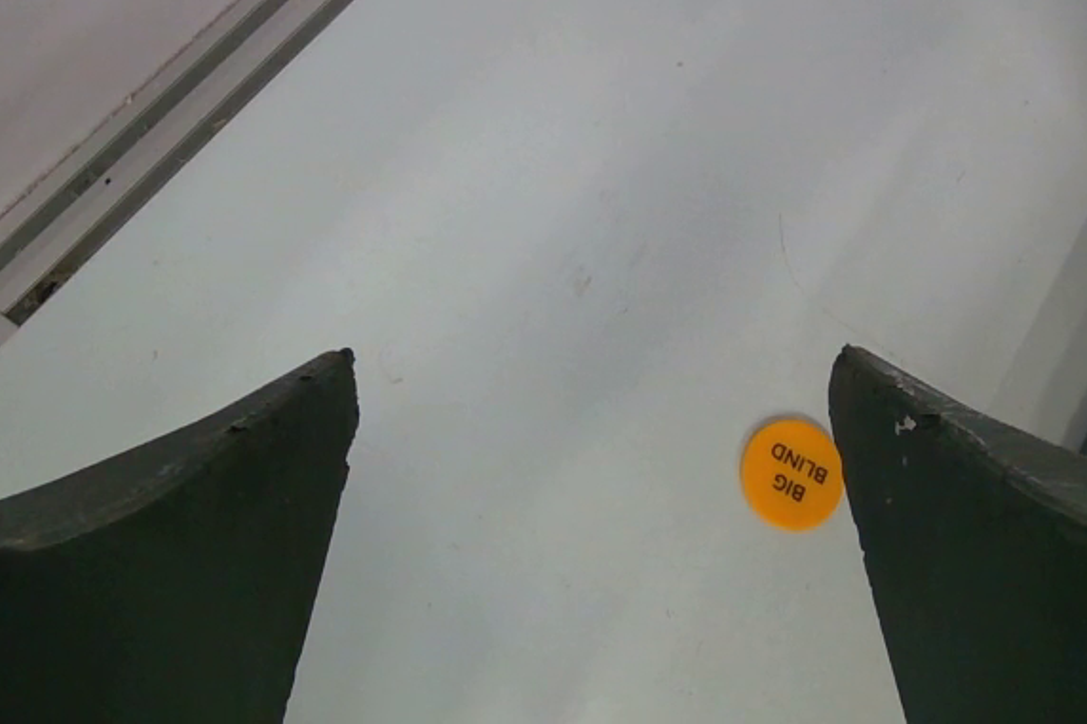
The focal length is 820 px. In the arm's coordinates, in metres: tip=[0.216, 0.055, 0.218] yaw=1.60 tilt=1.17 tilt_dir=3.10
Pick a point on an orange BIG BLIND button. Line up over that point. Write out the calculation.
Orange BIG BLIND button: pixel (791, 477)
Spot straight below the gripper: (508, 454)
Offset right in the image ~ 0.128 m
Offset up in the image ~ -0.010 m
Image right, in the arm's axes = (cos(yaw), sin(yaw)) = (cos(1.60), sin(1.60)) = (-0.029, 1.000)
Image up, in the arm's axes = (-sin(yaw), cos(yaw)) = (-1.000, -0.029)
Move = offset right * image right + offset up * image up = 0.128 * (-0.029, 1.000) + (-0.010) * (-1.000, -0.029) = (0.006, 0.128) m
Goal = tip + move = (0.216, 0.055) + (0.006, 0.128) = (0.222, 0.183) m
Length of the move = sqrt(0.006**2 + 0.128**2) = 0.128 m
Already lined up (within 0.02 m)? 0.128 >= 0.02, so no
